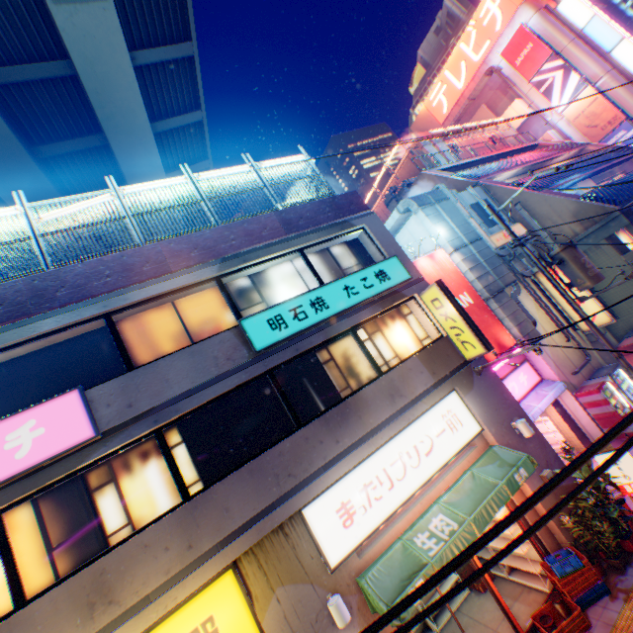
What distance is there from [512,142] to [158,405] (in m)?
37.2

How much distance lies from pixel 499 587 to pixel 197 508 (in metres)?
9.07

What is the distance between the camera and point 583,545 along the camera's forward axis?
8109 millimetres

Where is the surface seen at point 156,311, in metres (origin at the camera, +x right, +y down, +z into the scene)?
(-4.21, -0.14, 8.35)

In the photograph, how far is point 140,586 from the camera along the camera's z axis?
5574mm

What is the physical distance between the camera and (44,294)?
281 inches

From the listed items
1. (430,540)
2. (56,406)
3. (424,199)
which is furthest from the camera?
(424,199)

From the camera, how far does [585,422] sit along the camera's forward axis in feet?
41.9

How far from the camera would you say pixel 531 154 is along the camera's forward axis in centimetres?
2523

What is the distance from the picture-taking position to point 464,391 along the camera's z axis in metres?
9.26

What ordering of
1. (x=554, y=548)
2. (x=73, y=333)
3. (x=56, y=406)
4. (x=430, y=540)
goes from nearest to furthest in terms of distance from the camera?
1. (x=56, y=406)
2. (x=430, y=540)
3. (x=73, y=333)
4. (x=554, y=548)

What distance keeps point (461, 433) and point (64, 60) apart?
2059 centimetres

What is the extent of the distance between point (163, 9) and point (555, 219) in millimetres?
21244

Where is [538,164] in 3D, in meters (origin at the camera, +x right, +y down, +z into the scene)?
(17.22, -11.77, 24.55)

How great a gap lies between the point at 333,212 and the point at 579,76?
35180 millimetres

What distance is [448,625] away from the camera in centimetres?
892

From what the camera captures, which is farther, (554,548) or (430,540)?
(554,548)

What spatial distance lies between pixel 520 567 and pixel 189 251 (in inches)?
493

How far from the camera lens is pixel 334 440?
7.60 meters

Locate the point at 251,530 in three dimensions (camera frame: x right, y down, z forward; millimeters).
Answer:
(-1304, 4310, 6371)

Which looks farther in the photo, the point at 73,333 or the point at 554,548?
the point at 554,548

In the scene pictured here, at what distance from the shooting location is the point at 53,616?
513 centimetres

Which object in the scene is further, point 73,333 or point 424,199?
point 424,199
